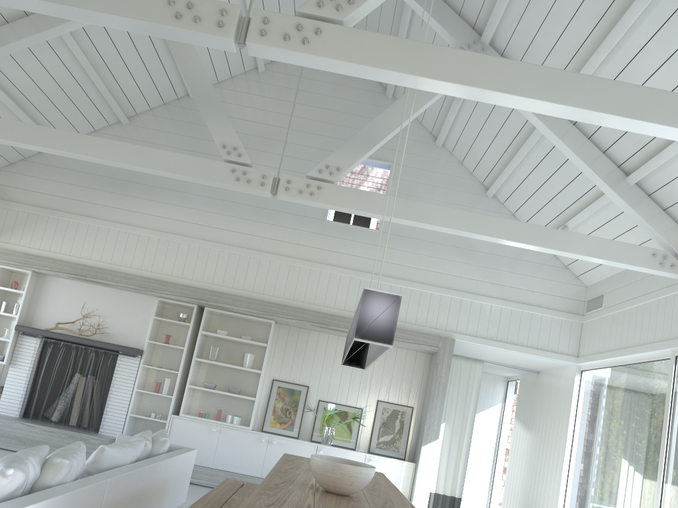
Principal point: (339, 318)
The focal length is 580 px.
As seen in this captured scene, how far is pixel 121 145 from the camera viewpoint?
5499mm

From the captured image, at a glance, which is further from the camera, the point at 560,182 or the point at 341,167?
the point at 560,182

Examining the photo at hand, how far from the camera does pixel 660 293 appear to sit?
235 inches

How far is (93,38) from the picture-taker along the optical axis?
6.36m

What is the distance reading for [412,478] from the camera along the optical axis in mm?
7413

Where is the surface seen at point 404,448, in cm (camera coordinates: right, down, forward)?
(86, 172, 770)

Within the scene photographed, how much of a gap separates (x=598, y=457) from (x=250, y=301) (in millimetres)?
4593

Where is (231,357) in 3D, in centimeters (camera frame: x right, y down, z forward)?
(-148, 54, 801)

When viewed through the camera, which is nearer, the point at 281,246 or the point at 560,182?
the point at 560,182

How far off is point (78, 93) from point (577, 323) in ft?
22.8

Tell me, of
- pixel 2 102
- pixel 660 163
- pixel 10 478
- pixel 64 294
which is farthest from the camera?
pixel 64 294

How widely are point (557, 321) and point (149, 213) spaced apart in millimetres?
5594

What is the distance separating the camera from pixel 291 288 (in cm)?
768

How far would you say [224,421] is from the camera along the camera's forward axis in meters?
7.62

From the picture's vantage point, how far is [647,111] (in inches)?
126

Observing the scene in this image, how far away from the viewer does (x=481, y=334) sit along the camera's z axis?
25.2 feet

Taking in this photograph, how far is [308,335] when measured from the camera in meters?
7.95

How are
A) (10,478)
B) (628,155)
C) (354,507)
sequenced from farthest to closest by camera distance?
1. (628,155)
2. (354,507)
3. (10,478)

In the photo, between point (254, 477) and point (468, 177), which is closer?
point (254, 477)

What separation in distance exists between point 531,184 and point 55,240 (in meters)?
6.12

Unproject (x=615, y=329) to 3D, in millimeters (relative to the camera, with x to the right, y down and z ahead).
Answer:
(3213, 137, 6784)

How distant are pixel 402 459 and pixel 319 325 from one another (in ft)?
6.83

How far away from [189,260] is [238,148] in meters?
2.55
